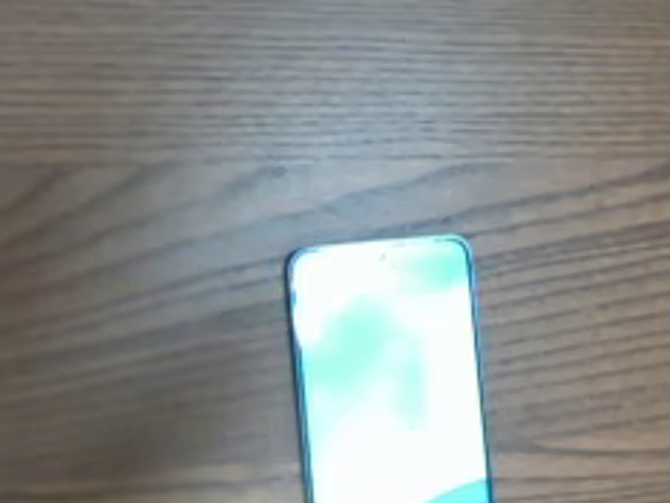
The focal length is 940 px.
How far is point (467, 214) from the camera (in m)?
0.398
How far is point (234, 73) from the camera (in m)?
0.378
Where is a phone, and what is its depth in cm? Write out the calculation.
Location: (383, 294)
Opposite edges: (304, 448), (485, 432)
Size in pixels = √((485 - 304)² + (448 - 432)²) = 182 px
True size ≈ 7.4 cm
Distance from the camera = focal length · true size / size in pixels = 940 · 7.4 / 182 = 38.2 cm
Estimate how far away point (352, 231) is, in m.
0.385
